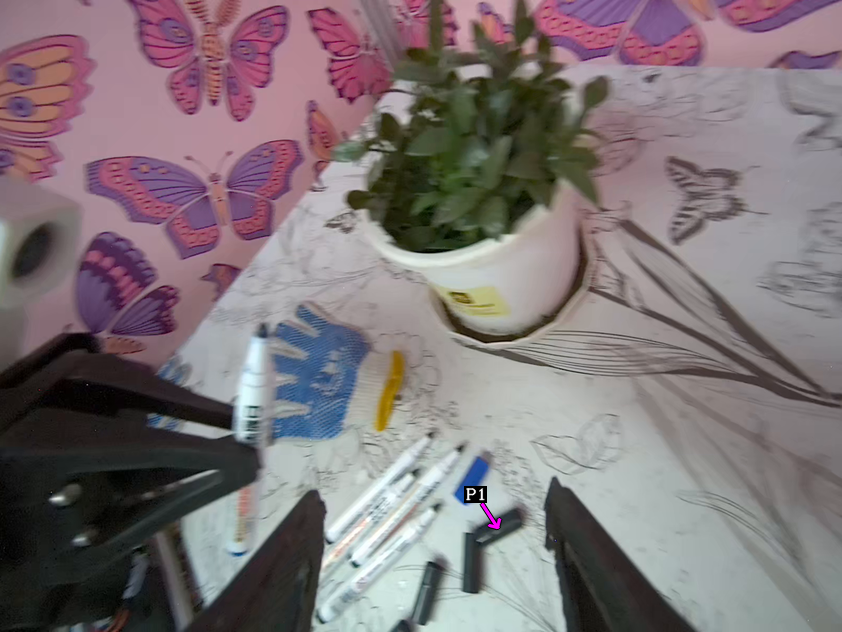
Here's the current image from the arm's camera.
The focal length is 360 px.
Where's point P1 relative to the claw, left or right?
right
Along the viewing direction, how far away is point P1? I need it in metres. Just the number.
0.26
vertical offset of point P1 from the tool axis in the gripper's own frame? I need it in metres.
down by 0.16
